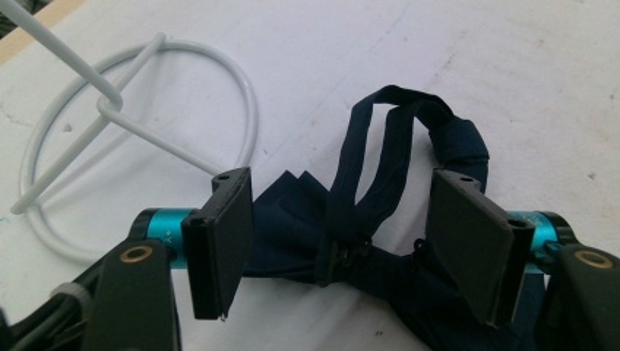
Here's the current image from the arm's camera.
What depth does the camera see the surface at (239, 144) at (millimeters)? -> about 166mm
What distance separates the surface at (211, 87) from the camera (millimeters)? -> about 184mm
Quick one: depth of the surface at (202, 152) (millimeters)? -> about 169mm
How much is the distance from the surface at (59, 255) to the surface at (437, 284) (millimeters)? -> about 177mm
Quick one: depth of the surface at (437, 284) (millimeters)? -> about 95mm
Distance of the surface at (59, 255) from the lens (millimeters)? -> about 159mm
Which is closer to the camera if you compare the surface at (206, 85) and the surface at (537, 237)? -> the surface at (537, 237)
